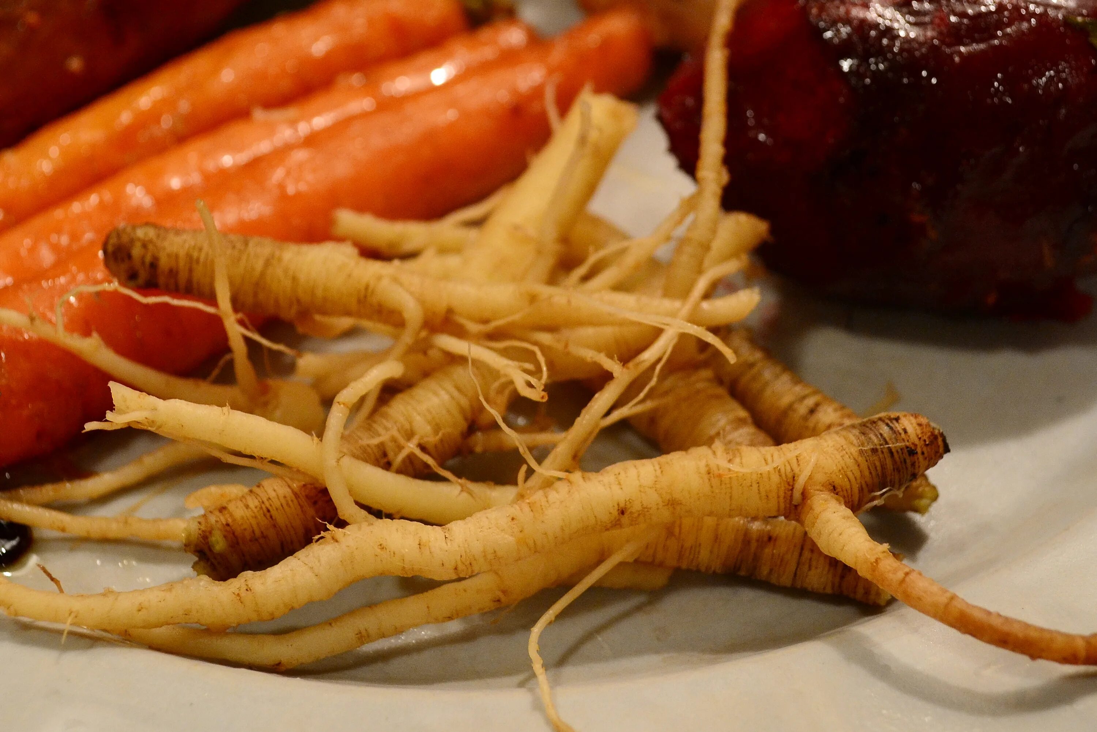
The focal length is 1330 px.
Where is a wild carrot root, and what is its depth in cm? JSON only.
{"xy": [371, 285], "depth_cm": 18.5}
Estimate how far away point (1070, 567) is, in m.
0.168
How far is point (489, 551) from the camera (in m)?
0.165
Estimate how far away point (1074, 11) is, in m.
0.194
